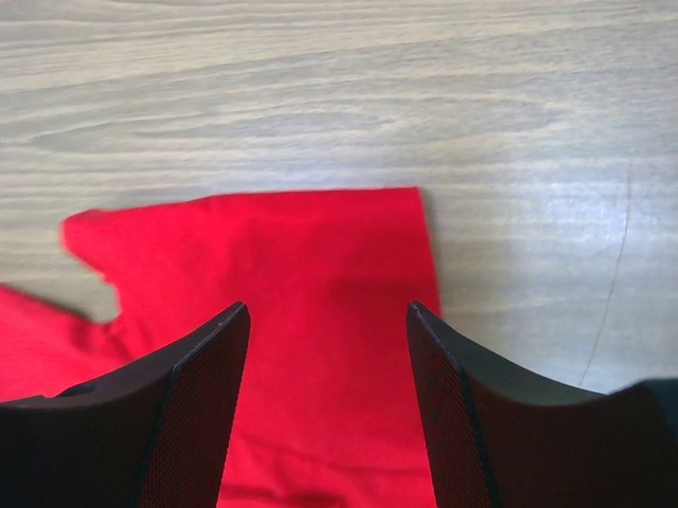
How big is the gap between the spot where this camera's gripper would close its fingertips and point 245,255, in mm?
62

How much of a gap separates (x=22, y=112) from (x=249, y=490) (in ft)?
0.81

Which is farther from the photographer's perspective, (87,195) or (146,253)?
(87,195)

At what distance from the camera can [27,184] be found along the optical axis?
9.53 inches

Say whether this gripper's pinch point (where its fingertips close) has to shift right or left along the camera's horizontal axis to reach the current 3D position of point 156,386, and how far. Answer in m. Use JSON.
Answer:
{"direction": "left", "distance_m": 0.029}

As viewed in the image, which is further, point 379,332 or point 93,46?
point 93,46

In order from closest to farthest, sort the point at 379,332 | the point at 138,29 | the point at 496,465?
the point at 496,465, the point at 379,332, the point at 138,29

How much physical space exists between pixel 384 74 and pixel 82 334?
0.22 metres

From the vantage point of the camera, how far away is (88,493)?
6.0 centimetres

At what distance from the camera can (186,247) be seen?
0.632ft

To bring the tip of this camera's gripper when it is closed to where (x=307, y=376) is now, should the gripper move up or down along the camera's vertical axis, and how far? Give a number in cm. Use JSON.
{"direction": "down", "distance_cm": 3.8}

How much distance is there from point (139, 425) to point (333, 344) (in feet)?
0.43

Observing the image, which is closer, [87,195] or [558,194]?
[558,194]

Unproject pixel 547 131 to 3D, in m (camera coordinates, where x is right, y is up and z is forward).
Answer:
(0.081, 0.049, 0.162)

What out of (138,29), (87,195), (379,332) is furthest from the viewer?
(87,195)

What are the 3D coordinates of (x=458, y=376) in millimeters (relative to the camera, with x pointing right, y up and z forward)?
(23, -24, 82)

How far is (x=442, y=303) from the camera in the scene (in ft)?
0.59

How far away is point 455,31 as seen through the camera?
16.7 cm

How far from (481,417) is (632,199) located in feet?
0.44

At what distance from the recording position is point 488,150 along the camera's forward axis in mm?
169

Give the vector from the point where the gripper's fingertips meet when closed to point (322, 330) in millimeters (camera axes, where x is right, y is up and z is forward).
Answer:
(-3, -15, 47)

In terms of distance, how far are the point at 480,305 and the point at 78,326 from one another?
22.0 cm

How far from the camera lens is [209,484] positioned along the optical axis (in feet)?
0.34

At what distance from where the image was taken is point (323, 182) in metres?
0.19

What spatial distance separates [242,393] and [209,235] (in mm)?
83

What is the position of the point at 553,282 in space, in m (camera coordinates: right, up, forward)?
(0.086, -0.010, 0.167)

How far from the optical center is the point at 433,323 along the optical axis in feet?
0.39
